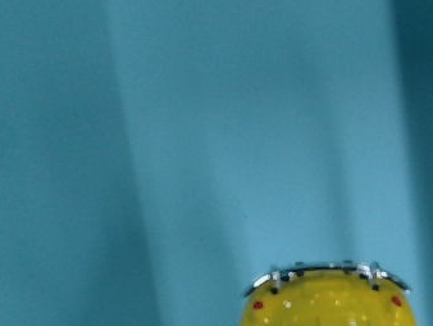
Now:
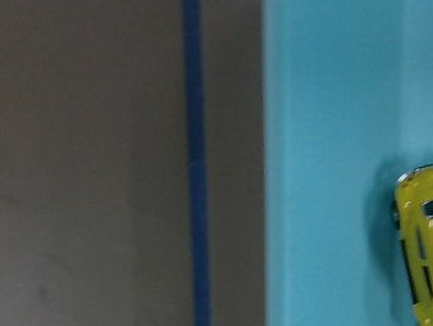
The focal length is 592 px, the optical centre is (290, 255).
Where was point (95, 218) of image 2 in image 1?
out of view
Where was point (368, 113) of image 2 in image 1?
[87, 190]
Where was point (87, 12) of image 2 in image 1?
out of view
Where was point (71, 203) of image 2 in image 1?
out of view
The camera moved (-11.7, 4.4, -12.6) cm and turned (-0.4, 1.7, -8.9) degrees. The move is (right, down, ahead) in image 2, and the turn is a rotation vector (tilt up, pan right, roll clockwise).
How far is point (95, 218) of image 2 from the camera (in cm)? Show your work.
In image 1: out of view, so can't triangulate
Depth ≈ 34.4 cm
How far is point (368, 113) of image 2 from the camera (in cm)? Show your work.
In image 1: (87, 190)
Lens distortion: small
Without the rotation = (87, 190) rotated by (0.4, -1.7, 8.9) degrees = (80, 153)
Disparity in x = 80 − 368 = -288 px
Pixels from centre = 80 − 290 = -210 px
Depth = (focal length × move right − pixels from centre × move ahead) ÷ disparity = (592 × (-11.7) − (-210) × (-12.6)) ÷ (-288) = (-6926.4 − 2646) ÷ (-288) = -9572.4 ÷ (-288) = 33.2 cm
